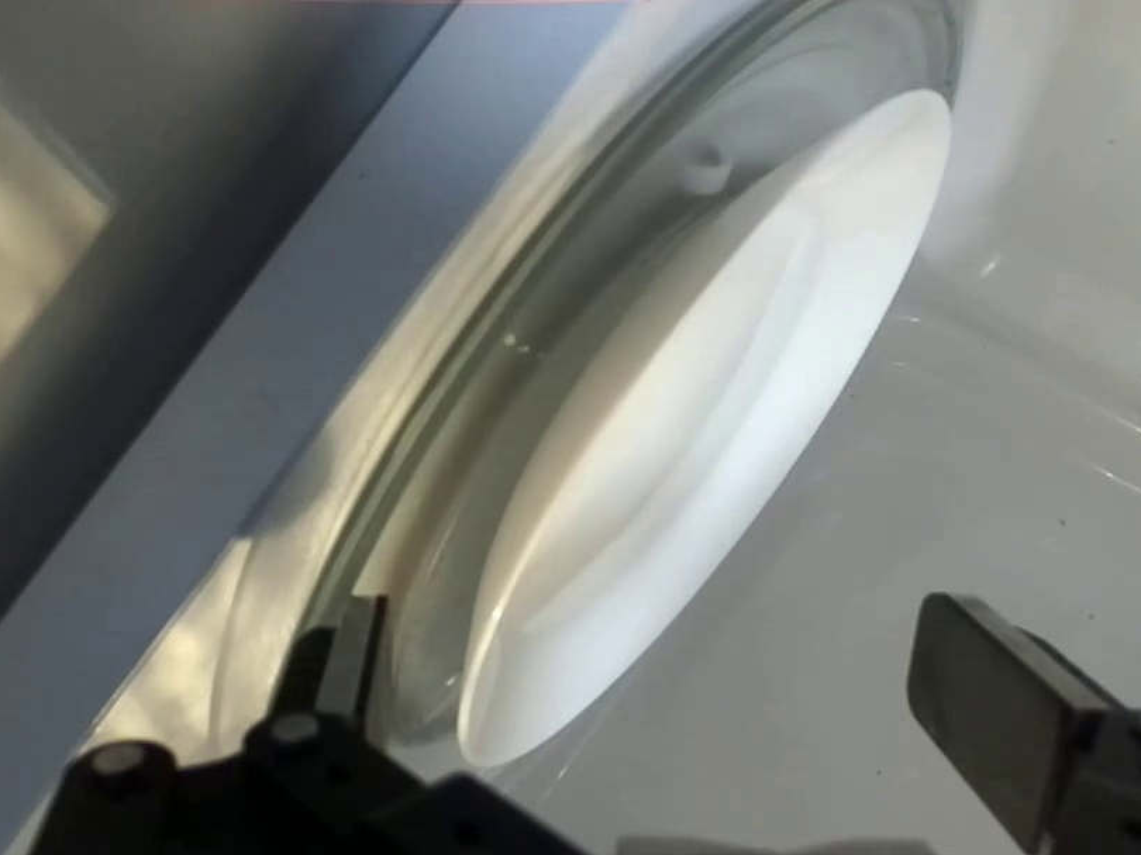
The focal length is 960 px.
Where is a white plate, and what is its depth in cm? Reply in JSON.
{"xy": [699, 403], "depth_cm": 27.5}
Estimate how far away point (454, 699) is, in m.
0.230
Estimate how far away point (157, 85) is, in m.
0.142
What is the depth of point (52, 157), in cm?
13.6
